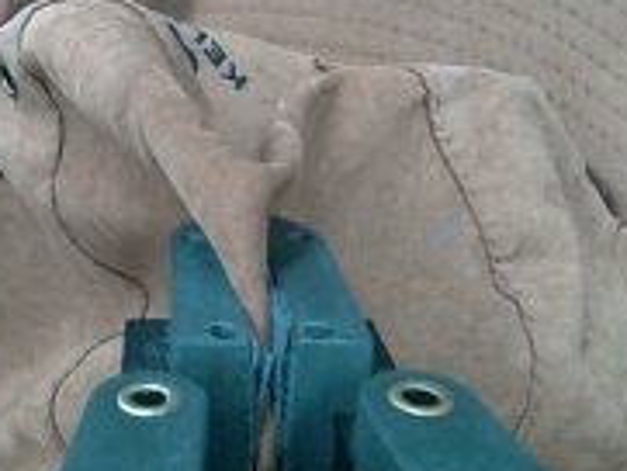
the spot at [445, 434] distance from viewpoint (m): 0.070
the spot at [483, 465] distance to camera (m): 0.067
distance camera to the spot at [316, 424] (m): 0.084
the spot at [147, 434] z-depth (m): 0.066
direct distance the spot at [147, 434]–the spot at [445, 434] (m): 0.027
